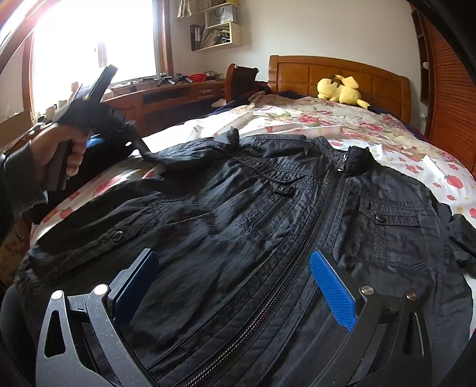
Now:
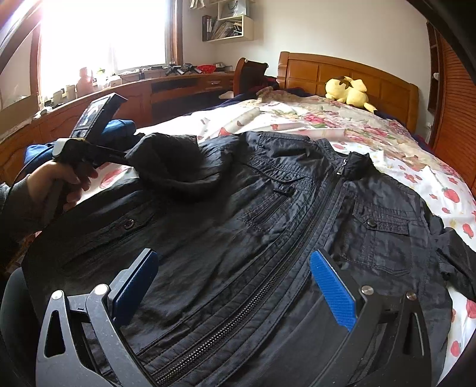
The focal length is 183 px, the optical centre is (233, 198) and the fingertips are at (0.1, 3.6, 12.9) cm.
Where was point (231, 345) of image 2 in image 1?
[236, 370]
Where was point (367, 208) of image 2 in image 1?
[373, 203]
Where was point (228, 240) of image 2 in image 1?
[227, 250]
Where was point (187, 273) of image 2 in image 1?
[182, 289]
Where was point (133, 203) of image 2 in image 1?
[122, 213]
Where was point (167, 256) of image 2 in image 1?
[159, 270]
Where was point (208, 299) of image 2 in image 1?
[206, 318]
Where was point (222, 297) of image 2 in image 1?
[222, 315]
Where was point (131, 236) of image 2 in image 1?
[121, 249]
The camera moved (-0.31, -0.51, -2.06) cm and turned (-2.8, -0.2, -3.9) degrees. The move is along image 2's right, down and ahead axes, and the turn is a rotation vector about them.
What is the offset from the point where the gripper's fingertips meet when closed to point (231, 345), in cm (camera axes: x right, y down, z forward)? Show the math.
Same point in image 1: (236, 370)
Lens distortion: too large to triangulate
Depth by eye: about 10.0 cm
Right of the camera: about -0.2 cm
Down from the camera: about 10.5 cm
From the fingertips = (right, down, depth) - fingertips = (-0.2, 10.5, 10.0) - (0.1, 3.6, 12.9) = (-0.3, 6.9, -2.9) cm
Between the fingers? no
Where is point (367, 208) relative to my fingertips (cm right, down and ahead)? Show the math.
Same point in image 1: (373, 203)
Lens distortion: too large to triangulate
Depth by eye: about 24.3 cm
Right of the camera: about 22.1 cm
Down from the camera: about 1.7 cm
From the fingertips = (right, down, depth) - fingertips = (22.1, 1.7, 24.3) - (0.1, 3.6, 12.9) = (22.0, -1.9, 11.4) cm
Between the fingers? no
